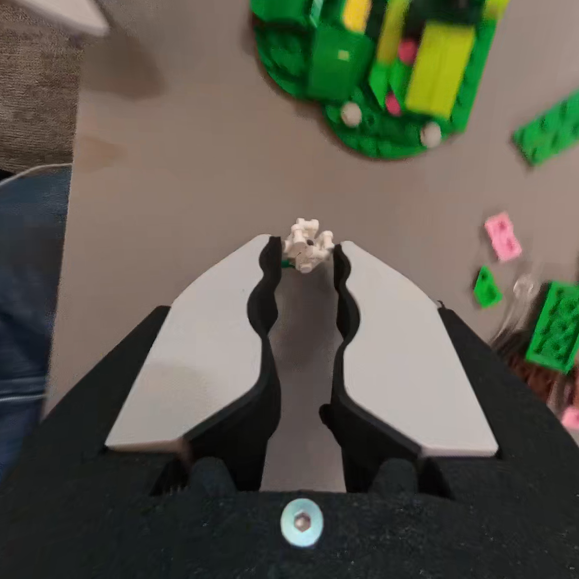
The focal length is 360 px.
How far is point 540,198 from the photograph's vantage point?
0.443 feet

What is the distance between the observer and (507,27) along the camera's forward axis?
13.1cm

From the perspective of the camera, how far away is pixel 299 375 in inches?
6.65

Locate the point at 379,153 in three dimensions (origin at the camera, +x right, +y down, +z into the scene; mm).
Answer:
(38, -57, 145)

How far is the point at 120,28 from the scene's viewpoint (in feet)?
0.569

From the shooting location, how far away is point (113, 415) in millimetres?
70

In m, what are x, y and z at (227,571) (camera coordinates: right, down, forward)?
(-0.007, 0.034, 0.047)

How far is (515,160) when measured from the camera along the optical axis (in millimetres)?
136

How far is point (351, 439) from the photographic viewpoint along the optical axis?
74 millimetres

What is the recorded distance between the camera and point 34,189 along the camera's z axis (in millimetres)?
347

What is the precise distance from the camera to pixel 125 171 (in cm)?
18.1
